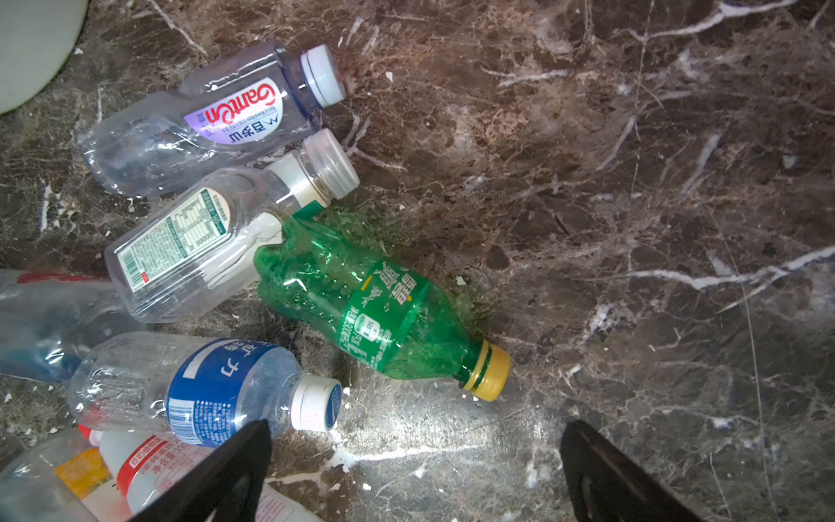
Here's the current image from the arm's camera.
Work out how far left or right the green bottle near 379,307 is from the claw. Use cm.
Left 1.7cm
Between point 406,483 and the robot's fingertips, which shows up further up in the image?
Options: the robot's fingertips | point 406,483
the robot's fingertips
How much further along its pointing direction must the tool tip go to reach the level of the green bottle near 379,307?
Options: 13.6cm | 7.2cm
7.2cm
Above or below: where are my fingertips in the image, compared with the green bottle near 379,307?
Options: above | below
below
